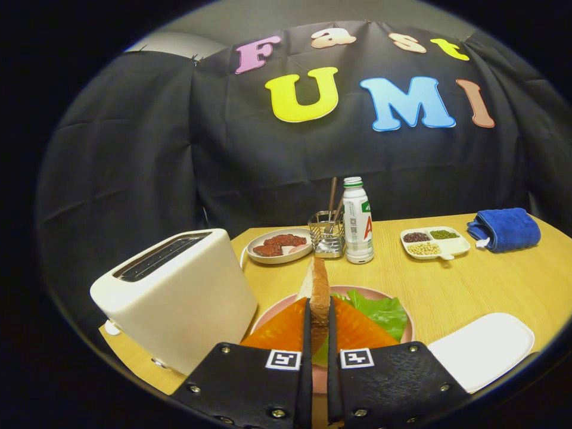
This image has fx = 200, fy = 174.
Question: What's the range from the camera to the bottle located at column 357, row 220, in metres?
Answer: In this image, the depth of the bottle located at column 357, row 220 is roughly 0.363 m.

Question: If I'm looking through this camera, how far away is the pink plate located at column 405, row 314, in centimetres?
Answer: The distance from the camera to the pink plate located at column 405, row 314 is 17.0 cm.

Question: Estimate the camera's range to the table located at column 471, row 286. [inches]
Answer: The table located at column 471, row 286 appears at a camera distance of 7.6 in.

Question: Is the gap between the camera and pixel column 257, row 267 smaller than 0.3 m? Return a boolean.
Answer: False

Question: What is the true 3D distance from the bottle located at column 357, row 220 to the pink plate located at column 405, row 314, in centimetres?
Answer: Between the bottle located at column 357, row 220 and the pink plate located at column 405, row 314, the distance is 23.0 cm.

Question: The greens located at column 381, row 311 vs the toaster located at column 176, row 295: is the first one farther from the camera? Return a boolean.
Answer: True

